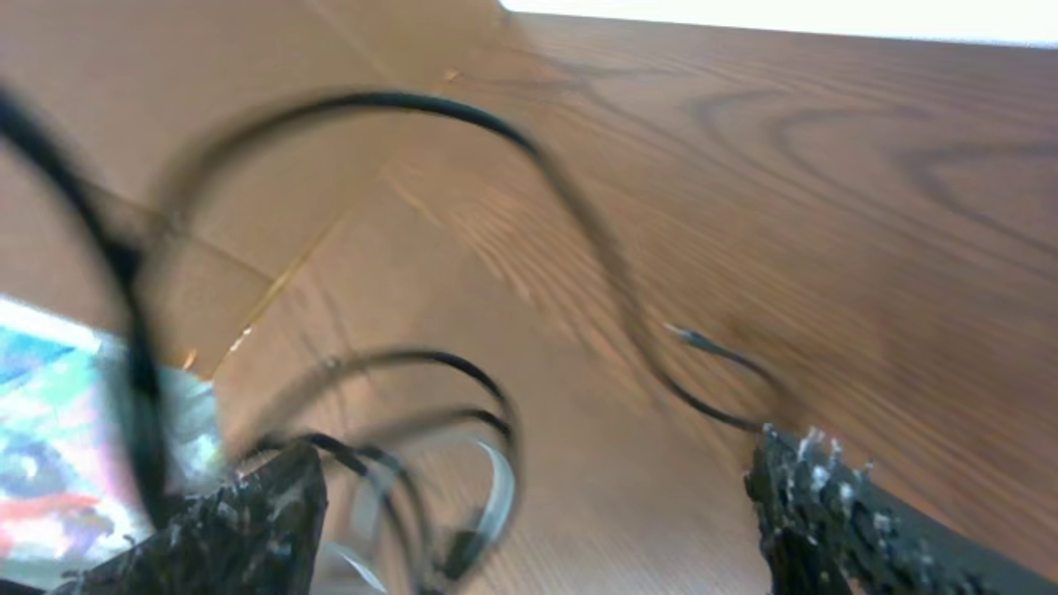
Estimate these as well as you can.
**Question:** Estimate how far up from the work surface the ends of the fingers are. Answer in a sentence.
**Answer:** The drop is 281 mm.

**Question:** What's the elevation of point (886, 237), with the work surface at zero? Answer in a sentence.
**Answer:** Its height is 0 mm.

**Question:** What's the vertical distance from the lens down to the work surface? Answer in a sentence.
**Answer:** The camera is at 360 mm.

